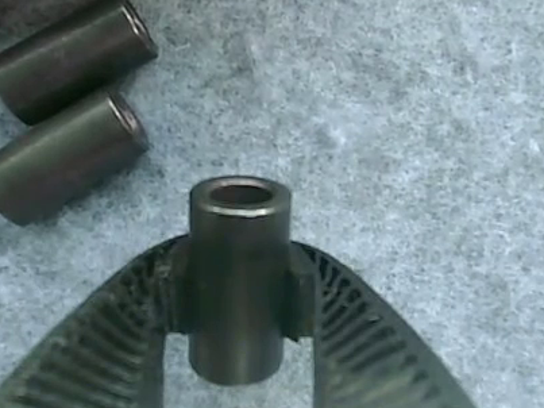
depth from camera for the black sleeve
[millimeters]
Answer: ~105 millimeters
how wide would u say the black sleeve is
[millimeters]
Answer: ~19 millimeters
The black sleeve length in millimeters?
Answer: ~38 millimeters
